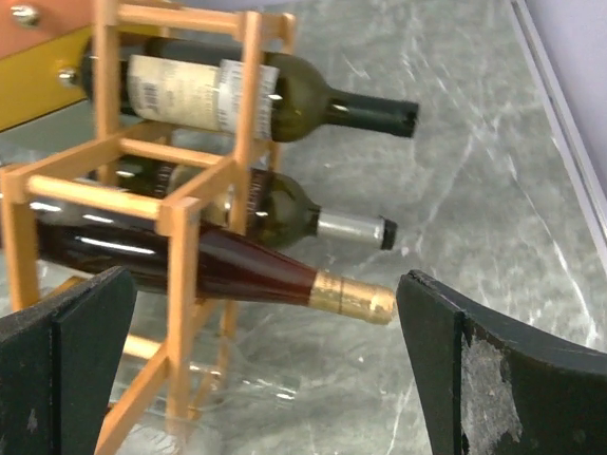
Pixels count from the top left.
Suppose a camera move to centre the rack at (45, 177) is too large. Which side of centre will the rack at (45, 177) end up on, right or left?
right
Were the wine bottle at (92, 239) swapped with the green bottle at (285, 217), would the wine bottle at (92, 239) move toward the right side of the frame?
yes
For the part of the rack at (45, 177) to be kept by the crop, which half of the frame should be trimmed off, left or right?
right
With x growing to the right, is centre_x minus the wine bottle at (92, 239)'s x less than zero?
no
